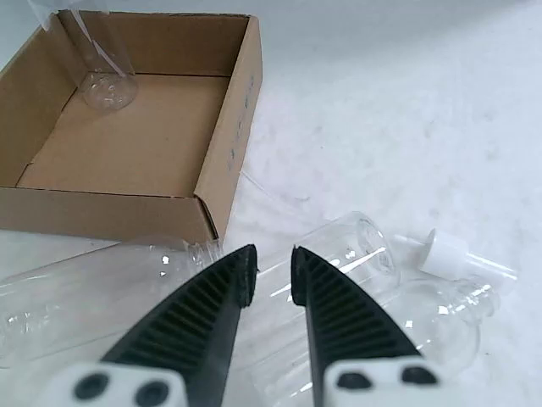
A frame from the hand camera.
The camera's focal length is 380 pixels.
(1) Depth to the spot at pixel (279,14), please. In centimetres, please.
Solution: ~38.4cm.
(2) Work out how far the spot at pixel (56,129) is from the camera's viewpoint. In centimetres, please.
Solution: ~30.7cm.
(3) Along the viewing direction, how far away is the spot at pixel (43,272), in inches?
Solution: ~8.8in.
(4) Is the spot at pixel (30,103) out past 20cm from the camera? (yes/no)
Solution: Yes.
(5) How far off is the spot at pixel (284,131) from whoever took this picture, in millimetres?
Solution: ~283mm.
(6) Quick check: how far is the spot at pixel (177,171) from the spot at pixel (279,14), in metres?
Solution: ~0.211m.
